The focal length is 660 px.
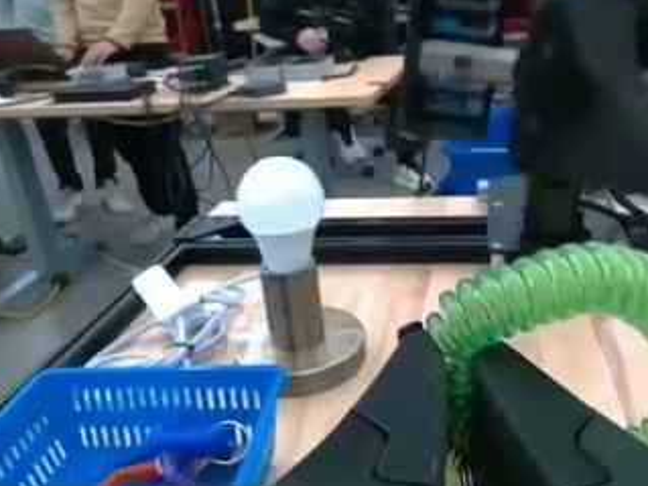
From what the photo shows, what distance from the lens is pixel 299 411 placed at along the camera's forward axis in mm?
434

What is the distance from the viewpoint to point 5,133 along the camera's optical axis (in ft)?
8.342

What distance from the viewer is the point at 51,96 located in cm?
213.5

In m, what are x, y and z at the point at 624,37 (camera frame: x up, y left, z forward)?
(0.060, -0.088, 0.184)

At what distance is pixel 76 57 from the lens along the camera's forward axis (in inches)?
102.09

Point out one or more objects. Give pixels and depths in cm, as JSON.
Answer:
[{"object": "green coil", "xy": [456, 346], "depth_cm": 9.6}, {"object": "blue bin", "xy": [88, 440], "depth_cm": 41.8}]

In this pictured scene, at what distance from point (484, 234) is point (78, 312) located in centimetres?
214.2

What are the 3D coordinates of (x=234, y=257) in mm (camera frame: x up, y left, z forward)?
(-14, 86, 665)

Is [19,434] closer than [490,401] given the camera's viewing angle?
No

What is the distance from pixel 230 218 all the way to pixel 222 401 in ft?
1.175

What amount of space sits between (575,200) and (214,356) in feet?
1.121

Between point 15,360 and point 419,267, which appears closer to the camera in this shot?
point 419,267

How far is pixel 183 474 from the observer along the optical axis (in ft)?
1.137

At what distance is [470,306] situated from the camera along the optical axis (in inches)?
3.80

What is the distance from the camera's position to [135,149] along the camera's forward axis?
264.3 centimetres

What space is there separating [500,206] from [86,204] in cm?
316.5

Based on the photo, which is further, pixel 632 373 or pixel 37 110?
pixel 37 110

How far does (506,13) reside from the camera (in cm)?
21.4
